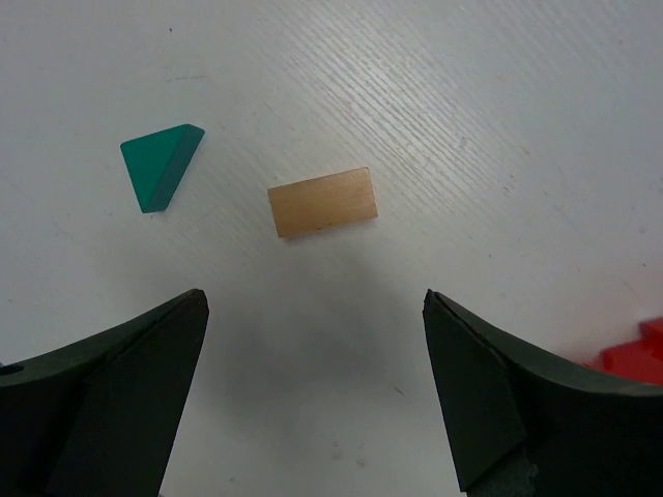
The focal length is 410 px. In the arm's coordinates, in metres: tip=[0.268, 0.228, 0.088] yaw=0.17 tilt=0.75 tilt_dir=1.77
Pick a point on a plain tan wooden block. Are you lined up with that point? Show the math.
Plain tan wooden block: at (309, 206)
Spot straight below the gripper: (325, 265)
Error right in the picture ≈ -0.006 m
Error up in the picture ≈ 0.034 m
Picture right, in the arm's axes = (cos(yaw), sin(yaw)) = (cos(0.17), sin(0.17)) = (0.986, 0.169)
Picture up, in the arm's axes = (-sin(yaw), cos(yaw)) = (-0.169, 0.986)
Move = error right × picture right + error up × picture up = -0.006 × (0.986, 0.169) + 0.034 × (-0.169, 0.986) = (-0.012, 0.033) m
Target = tip + move = (0.268, 0.228) + (-0.012, 0.033) = (0.256, 0.261) m
Distance to move = √((-0.012)² + 0.033²) = 0.035 m
Lined up (within 0.02 m)? 0.035 ≥ 0.02, so no
